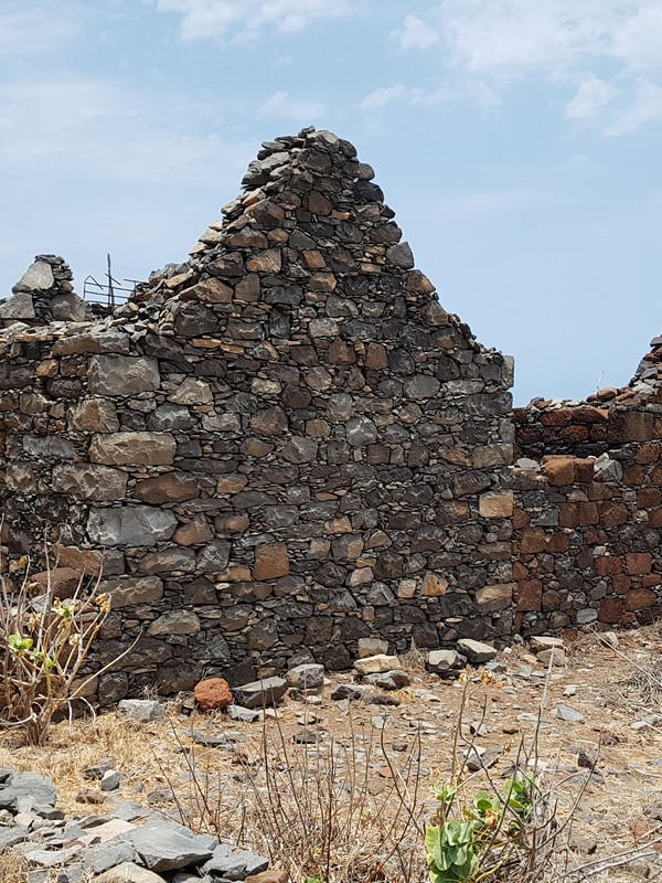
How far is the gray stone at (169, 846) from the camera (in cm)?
403.9
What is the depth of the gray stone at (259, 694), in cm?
748.0
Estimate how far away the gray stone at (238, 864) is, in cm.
399.0
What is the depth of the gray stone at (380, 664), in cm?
839.1
